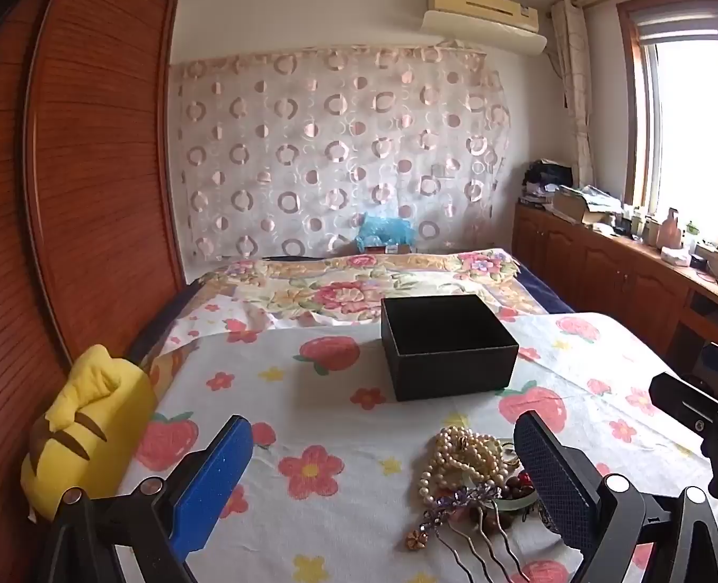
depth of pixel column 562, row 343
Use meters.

0.389 meters

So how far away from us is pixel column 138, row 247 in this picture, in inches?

37.1 inches

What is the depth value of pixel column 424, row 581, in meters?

0.144 meters

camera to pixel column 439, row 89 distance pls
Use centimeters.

183.9 centimeters

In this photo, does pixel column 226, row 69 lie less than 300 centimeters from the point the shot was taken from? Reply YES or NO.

YES

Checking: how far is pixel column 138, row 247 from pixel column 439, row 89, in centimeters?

196.4 centimeters

